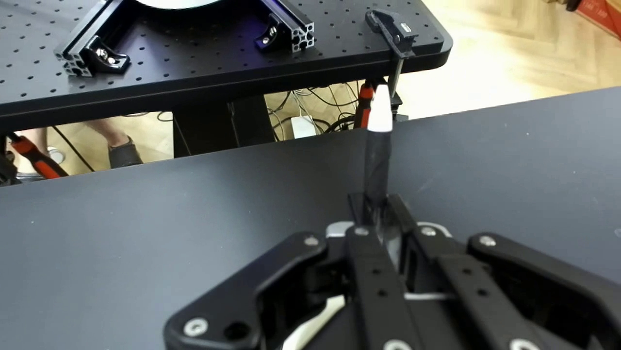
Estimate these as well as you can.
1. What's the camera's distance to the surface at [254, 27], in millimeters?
~466 mm
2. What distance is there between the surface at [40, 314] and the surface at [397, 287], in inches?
~13.9 in
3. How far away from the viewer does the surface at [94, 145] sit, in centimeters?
~137.6 cm
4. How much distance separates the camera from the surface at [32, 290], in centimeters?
~32.4 cm
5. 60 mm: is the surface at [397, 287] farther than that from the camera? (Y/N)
Y
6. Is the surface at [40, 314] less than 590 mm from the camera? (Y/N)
Y
